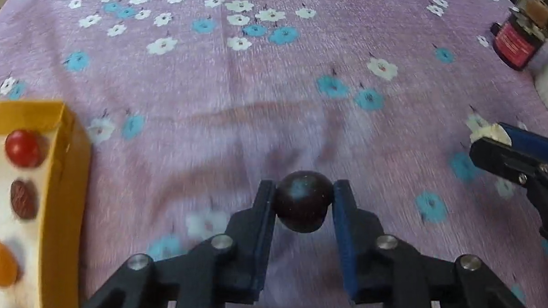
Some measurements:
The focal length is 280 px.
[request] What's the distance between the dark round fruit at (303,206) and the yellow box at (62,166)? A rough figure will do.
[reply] 13 centimetres
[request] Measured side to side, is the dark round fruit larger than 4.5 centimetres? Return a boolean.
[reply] false
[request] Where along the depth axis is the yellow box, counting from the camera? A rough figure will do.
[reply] 11 centimetres
